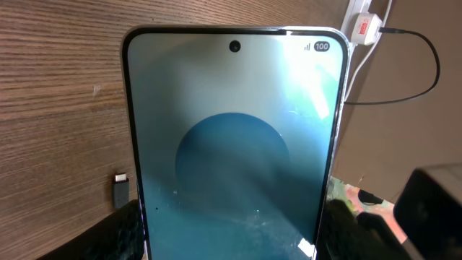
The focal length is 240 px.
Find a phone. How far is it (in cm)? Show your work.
Pixel: (234, 89)
Endpoints: (132, 143), (335, 143)
Size in pixels = 335 - 132 = 203 px
True size ≈ 7.0 cm
Depth = focal length × true size / size in pixels = 240 × 7.0 / 203 = 8.3 cm
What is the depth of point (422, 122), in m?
0.688
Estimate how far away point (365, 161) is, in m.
0.822
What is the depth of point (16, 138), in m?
0.124
